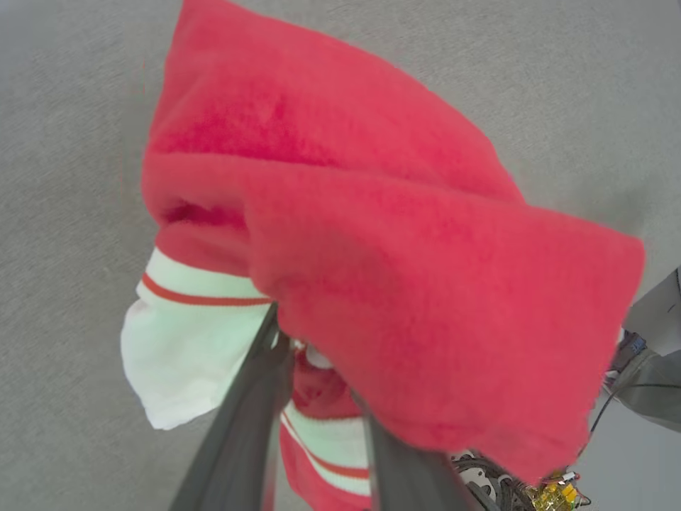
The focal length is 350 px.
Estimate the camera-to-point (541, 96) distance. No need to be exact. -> Roughly 341 millimetres
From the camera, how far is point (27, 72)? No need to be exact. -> Roughly 233 millimetres
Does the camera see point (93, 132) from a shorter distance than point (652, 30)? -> Yes
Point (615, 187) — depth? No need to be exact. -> Roughly 374 millimetres
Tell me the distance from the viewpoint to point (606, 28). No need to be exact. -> Roughly 373 millimetres
